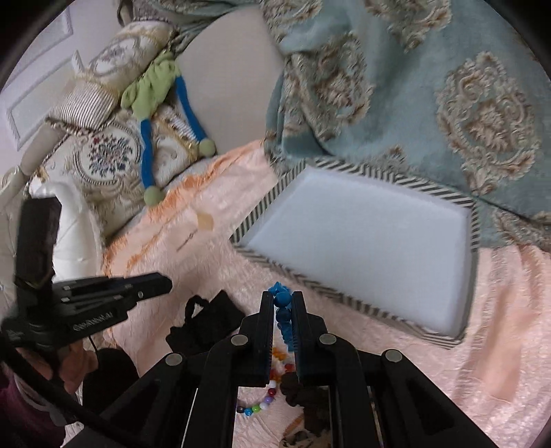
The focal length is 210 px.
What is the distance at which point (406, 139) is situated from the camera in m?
0.286

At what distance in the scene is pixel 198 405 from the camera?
0.132 feet

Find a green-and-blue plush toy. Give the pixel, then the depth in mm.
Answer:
[155, 86], 535 mm

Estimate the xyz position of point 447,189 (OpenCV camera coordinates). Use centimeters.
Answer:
(27.2, -8.7, 25.0)

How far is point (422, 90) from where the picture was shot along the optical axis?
218mm

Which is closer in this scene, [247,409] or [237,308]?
[247,409]

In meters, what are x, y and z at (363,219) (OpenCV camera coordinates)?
(0.131, -0.038, 0.303)

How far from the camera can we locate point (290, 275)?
0.850 feet

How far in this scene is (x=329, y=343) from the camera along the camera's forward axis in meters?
0.069

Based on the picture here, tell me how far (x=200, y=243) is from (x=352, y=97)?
0.403m

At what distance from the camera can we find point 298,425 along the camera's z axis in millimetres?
155

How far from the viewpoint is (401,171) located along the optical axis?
0.311m

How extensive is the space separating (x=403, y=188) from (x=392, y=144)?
8.7 centimetres

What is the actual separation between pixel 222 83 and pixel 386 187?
0.561m

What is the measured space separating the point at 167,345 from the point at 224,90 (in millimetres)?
675

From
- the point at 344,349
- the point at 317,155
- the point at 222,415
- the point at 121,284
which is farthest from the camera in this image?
the point at 317,155

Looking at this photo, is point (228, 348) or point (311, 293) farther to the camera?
point (311, 293)

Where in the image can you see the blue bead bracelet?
(284,310)

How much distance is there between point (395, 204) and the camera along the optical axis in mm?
299
